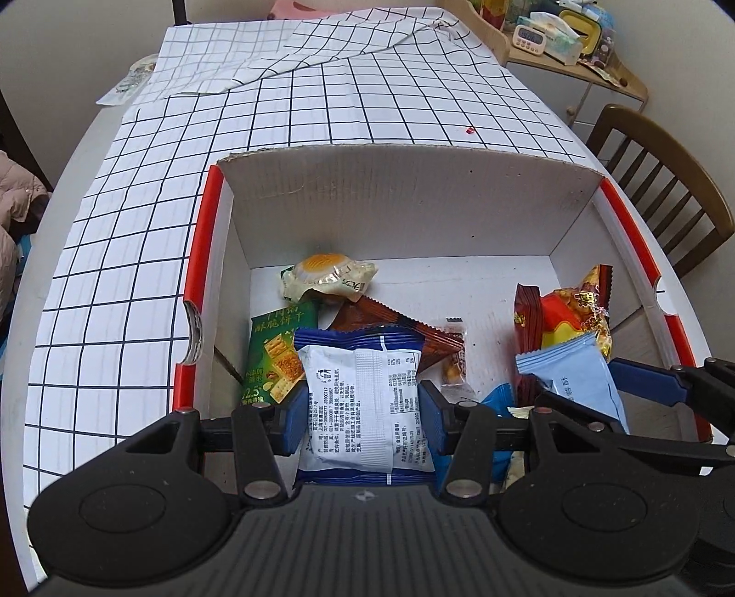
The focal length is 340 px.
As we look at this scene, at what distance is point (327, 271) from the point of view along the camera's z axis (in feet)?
0.743

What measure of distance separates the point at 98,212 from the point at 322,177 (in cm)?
28.8

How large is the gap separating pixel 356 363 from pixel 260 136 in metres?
0.323

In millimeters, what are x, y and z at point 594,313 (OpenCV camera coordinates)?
(153, 5, 192)

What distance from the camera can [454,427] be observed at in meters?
0.099

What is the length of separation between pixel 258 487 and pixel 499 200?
0.777ft

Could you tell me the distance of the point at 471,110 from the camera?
1.375 feet

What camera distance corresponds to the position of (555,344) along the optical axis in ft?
0.599

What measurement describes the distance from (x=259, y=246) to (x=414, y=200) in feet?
0.380

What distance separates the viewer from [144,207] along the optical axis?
293mm

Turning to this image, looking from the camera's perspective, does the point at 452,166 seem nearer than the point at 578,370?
No

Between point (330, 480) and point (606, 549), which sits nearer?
point (606, 549)

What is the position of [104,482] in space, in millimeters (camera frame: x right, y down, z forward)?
(-54, 37, 49)

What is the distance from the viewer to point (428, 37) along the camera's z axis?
52.0 centimetres

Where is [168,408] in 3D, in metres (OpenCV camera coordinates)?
(-0.139, 0.073, 0.209)

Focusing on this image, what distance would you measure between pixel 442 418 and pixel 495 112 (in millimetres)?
483

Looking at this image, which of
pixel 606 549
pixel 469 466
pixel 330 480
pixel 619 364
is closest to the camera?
pixel 606 549

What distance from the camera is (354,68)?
1.517 ft

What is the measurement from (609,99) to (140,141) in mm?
1069

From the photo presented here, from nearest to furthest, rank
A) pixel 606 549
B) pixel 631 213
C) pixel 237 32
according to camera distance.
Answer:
pixel 606 549 → pixel 631 213 → pixel 237 32

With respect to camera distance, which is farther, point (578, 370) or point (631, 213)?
point (631, 213)

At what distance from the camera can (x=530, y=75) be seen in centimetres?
56.4

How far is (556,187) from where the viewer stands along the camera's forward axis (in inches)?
8.58
